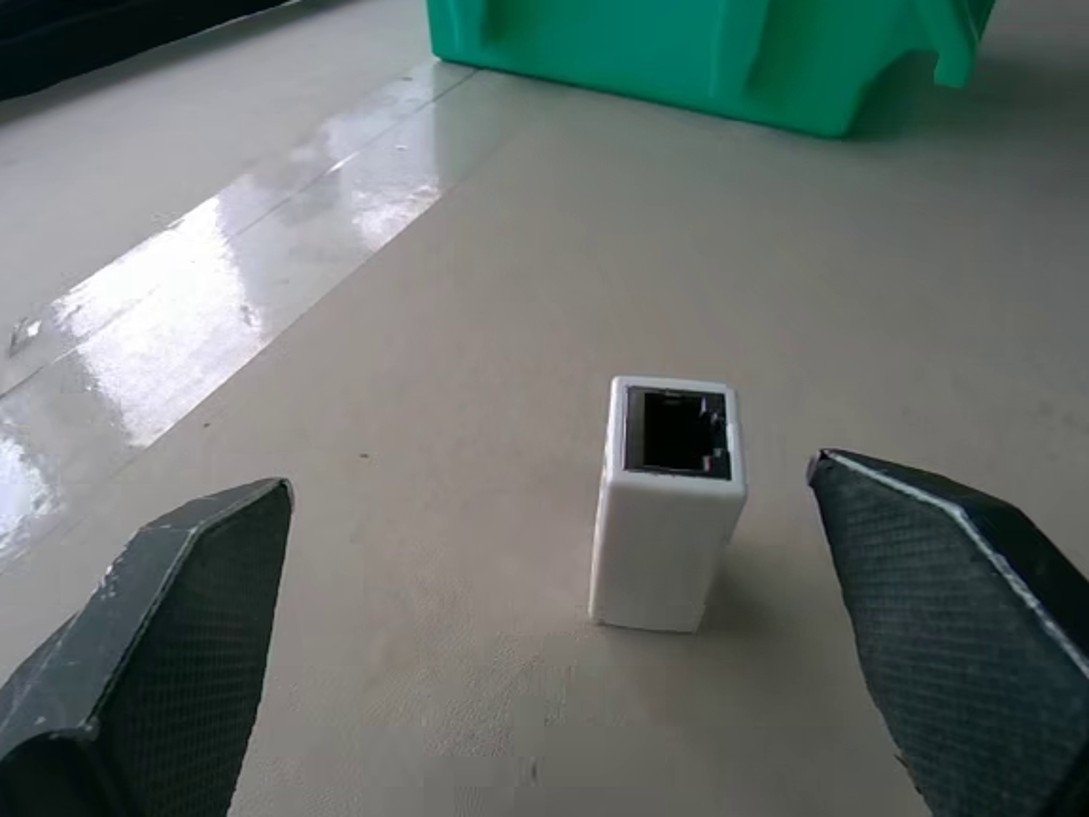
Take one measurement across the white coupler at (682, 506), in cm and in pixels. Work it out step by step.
Actual size ≈ 1.7 cm
Edges: (600, 497), (739, 513)
Apparent size = √((739 − 600)² + (513 − 497)²) = 140 px
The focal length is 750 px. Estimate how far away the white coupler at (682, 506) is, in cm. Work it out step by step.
Distance = focal length × actual size ÷ apparent size = 750 × 1.7 ÷ 140 = 9.1 cm
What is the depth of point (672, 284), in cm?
18.1
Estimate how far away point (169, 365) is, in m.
0.17
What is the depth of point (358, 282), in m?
0.19
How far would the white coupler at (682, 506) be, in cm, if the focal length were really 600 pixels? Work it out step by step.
Distance = focal length × actual size ÷ apparent size = 600 × 1.7 ÷ 140 = 7.3 cm
